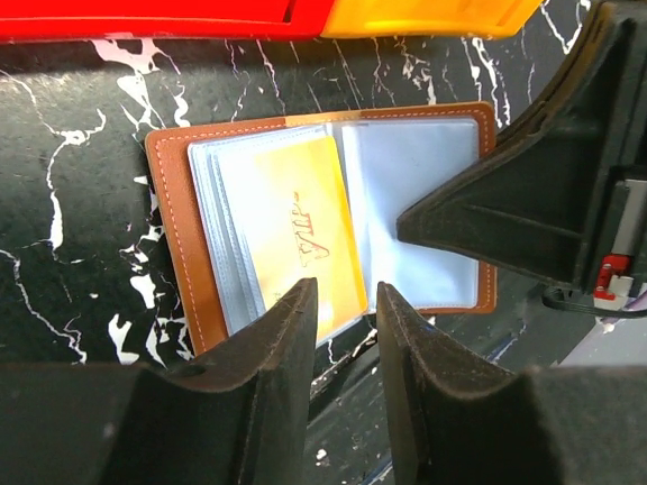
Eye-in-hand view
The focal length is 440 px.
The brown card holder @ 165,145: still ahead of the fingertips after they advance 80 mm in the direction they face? nope
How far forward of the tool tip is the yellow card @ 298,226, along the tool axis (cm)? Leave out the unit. 4
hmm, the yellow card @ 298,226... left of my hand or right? left
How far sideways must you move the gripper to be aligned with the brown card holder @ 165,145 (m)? 0.07 left
